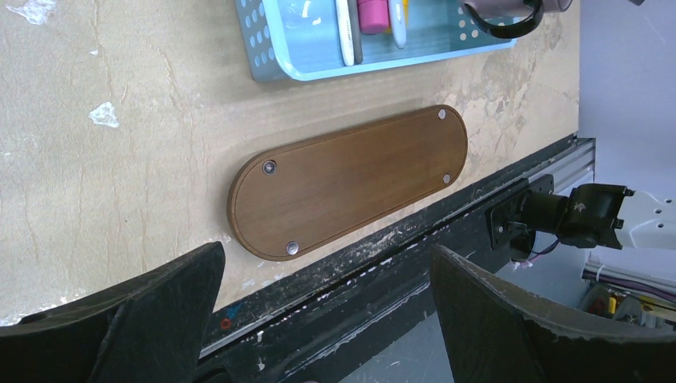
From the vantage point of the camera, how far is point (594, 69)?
67.2cm

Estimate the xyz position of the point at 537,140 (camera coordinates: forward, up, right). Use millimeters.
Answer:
(597, 92, 341)

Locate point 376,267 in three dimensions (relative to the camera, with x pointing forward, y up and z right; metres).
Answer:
(0.409, -0.089, 0.041)

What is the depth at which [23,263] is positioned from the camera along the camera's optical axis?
0.226 metres

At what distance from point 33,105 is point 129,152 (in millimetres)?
59

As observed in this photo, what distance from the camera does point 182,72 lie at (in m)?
0.265

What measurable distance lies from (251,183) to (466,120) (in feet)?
1.073

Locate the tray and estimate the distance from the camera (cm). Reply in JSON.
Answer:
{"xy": [351, 179], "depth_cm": 34.1}

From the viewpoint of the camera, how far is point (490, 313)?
8.7cm

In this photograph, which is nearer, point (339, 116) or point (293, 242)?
point (293, 242)

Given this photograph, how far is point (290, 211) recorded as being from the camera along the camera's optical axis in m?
0.306

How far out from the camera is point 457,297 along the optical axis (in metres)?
0.112

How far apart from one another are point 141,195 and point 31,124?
7.7 cm

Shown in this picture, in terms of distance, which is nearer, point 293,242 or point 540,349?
point 540,349

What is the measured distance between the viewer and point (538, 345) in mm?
67

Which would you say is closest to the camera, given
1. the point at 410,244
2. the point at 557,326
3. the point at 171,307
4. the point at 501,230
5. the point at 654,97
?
the point at 557,326

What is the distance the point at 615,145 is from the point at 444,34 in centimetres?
51.9

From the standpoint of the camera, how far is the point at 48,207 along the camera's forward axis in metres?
0.229
